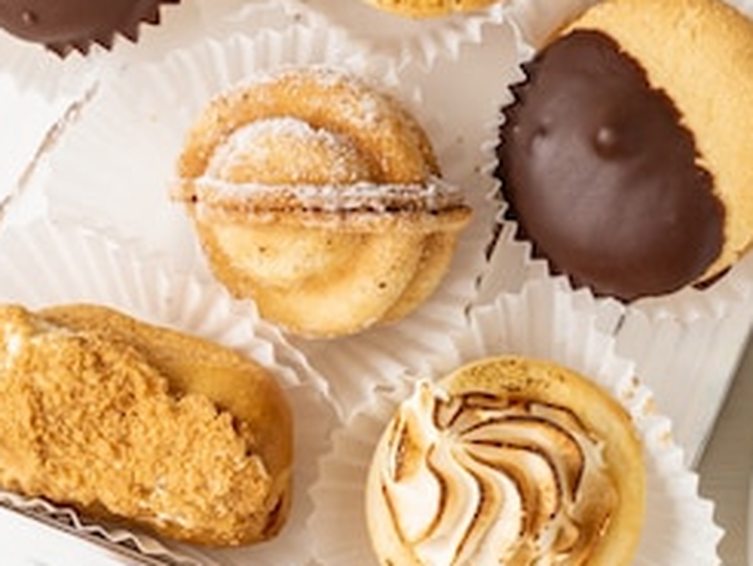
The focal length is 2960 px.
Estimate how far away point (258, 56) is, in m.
0.56
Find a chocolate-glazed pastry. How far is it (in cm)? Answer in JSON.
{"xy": [650, 142], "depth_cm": 54.1}
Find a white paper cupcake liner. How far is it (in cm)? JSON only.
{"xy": [246, 50], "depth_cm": 55.9}
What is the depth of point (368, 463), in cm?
55.9
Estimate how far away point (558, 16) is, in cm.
56.4
